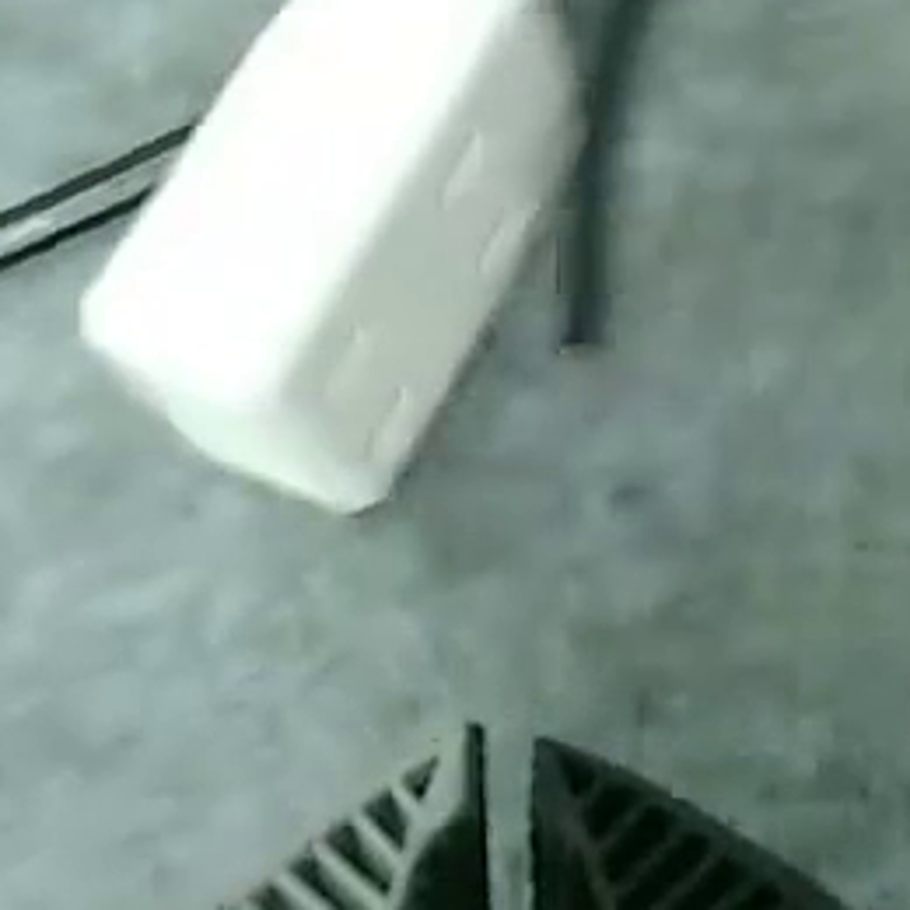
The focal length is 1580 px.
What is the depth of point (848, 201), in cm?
16.0
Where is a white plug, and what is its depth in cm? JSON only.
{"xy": [302, 292], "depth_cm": 13.2}
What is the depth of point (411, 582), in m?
0.157
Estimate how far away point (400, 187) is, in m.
0.136
